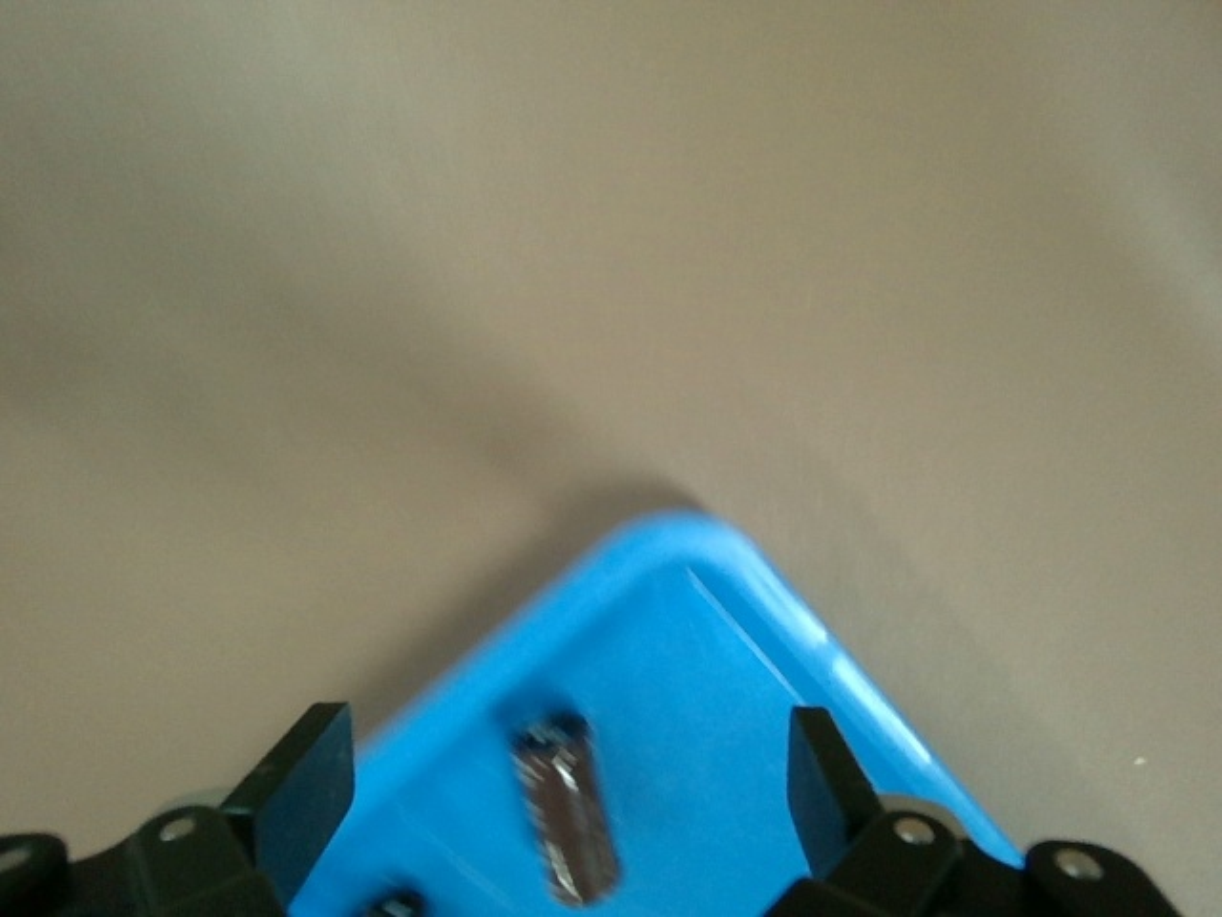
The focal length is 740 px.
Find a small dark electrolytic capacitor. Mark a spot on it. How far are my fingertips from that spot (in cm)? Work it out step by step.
Where the fingertips would meet: at (570, 746), depth ≈ 16.4 cm
Small dark electrolytic capacitor: at (554, 753), depth ≈ 25.0 cm
Ahead = object depth − fingertip depth = 25.0 − 16.4 = 8.6 cm
Right of the fingertips ≈ -1.1 cm
Down from the fingertips ≈ 3.5 cm
Straight-line distance = √(ahead² + right² + down²) = √(8.6² + (-1.1)² + 3.5²) = 9.3 cm
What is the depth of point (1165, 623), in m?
0.285
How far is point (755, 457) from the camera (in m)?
0.268
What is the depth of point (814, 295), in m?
0.262
